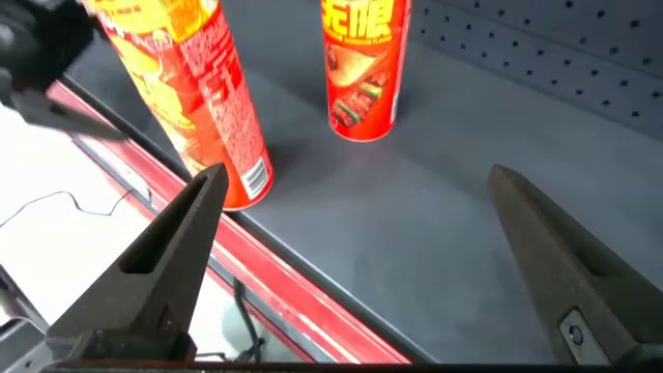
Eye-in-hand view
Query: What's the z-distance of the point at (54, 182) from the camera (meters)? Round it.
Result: 1.40 m
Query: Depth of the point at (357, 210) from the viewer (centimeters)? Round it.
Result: 27 cm
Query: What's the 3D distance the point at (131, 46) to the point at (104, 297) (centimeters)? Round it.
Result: 12 cm
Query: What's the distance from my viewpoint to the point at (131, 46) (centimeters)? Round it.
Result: 14 cm
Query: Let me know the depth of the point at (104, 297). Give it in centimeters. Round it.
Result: 7 cm
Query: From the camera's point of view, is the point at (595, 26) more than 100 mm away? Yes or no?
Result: yes
